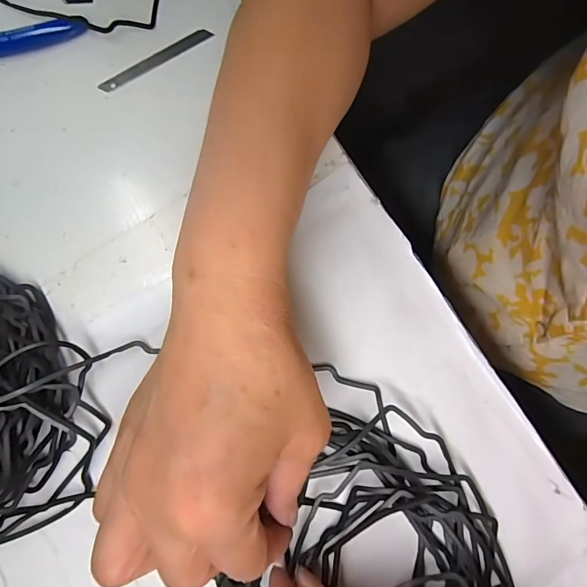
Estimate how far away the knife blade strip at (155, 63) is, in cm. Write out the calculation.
Edge pixels: (101, 91), (209, 31)
True span ≈ 7.9 cm
Span in pixels = √((209 - 101)² + (91 - 31)²) = 124 px
Focal length ≈ 400 px
Distance = focal length · true span / span in pixels = 400 · 7.9 / 124 = 25.5 cm
